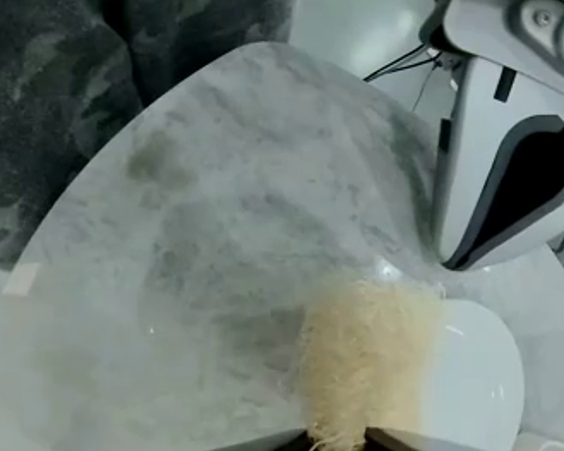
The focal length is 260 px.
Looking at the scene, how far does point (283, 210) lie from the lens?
14.0cm

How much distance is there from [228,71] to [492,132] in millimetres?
153

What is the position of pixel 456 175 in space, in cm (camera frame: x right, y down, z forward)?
(7.5, -2.6, 10.0)

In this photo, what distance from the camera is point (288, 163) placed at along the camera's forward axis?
15.0 centimetres

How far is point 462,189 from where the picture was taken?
0.333ft

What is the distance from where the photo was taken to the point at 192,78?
0.161m

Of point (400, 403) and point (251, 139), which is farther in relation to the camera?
point (251, 139)

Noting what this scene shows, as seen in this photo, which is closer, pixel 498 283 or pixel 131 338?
pixel 131 338

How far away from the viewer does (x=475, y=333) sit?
124mm

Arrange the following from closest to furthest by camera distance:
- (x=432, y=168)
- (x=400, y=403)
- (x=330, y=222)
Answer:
(x=400, y=403), (x=330, y=222), (x=432, y=168)

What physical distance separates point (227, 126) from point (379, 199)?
3.82 inches

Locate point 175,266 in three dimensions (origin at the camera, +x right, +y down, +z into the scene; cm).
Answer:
(-5.1, 1.8, 12.4)

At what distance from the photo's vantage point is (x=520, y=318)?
0.467ft

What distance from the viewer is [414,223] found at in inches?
5.91

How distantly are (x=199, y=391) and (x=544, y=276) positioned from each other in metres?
0.289

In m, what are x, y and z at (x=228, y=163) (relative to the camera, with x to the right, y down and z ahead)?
(-0.028, -0.033, 0.145)

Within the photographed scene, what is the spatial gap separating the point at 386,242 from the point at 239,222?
8.2 cm

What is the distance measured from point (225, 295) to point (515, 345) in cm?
20.1

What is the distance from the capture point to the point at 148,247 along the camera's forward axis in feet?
0.411

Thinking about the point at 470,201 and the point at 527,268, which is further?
the point at 527,268

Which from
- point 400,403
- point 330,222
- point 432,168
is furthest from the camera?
point 432,168

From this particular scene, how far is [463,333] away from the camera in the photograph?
123 mm

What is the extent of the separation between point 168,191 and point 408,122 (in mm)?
163
